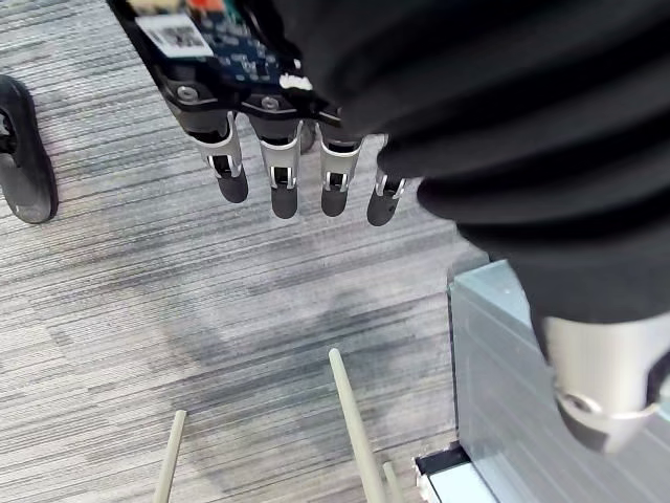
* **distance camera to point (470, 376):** 68.9 cm
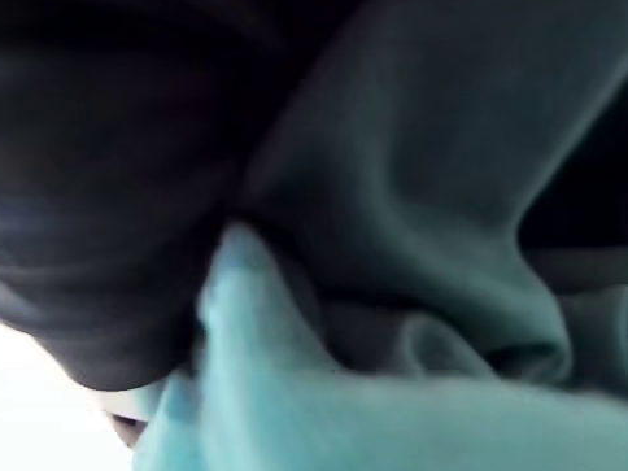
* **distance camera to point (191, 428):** 5.6 cm
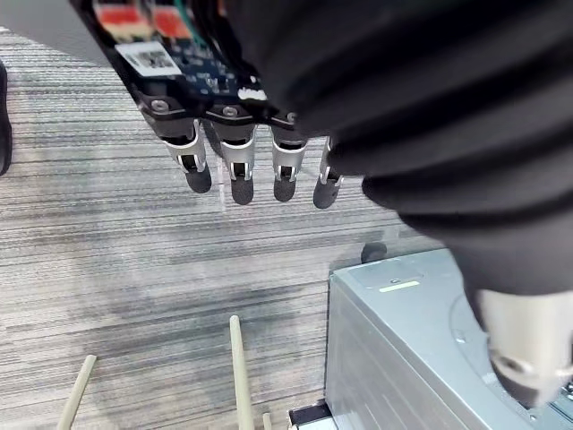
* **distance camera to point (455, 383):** 38.6 cm
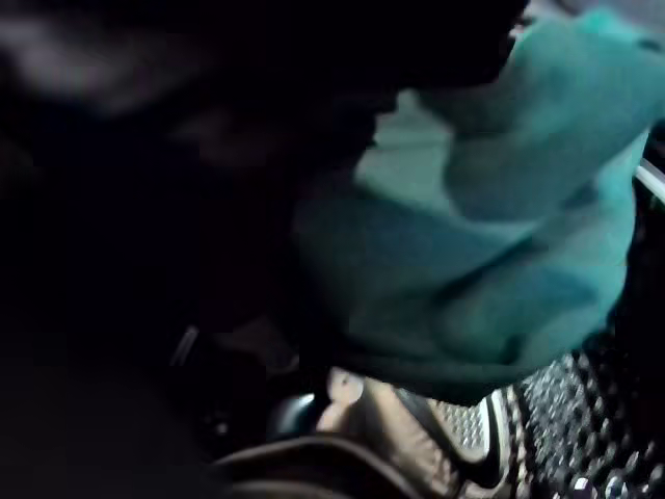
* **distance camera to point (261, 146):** 5.1 cm
